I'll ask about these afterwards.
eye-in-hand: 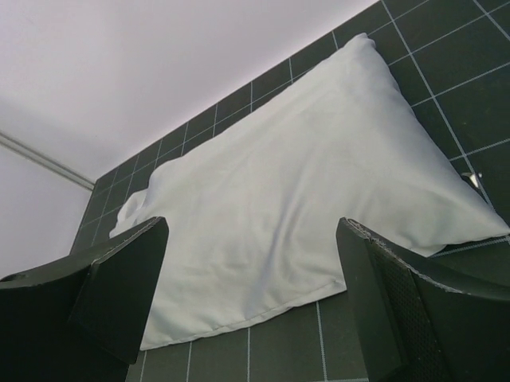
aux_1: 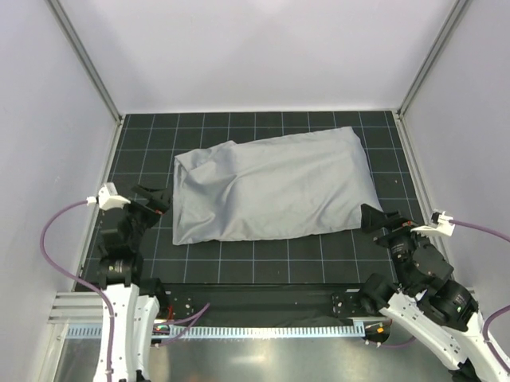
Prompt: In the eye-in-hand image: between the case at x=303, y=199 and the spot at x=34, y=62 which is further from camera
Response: the spot at x=34, y=62

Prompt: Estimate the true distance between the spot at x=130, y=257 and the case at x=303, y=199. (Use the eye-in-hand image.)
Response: roughly 275 mm

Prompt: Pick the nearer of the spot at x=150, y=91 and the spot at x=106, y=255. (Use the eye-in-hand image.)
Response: the spot at x=106, y=255

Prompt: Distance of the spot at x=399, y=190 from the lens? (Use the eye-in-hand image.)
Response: roughly 304 mm

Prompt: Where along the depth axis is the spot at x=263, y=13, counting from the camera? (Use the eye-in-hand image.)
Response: roughly 642 mm

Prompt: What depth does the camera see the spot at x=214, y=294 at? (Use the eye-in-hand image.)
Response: roughly 421 mm

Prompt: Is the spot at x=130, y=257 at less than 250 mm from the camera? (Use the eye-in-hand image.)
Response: yes

